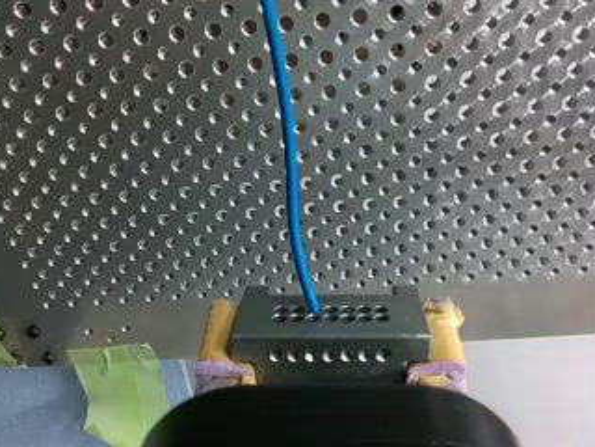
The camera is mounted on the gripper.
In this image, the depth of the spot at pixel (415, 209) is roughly 0.373 meters.
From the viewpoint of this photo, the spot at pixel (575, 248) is 0.387 meters away.
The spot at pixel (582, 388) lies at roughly 0.484 meters from the camera.
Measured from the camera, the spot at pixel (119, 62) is 0.327 meters away.
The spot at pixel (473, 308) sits 0.421 meters from the camera.
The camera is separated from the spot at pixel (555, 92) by 0.320 meters.
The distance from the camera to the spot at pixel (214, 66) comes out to 0.325 meters.
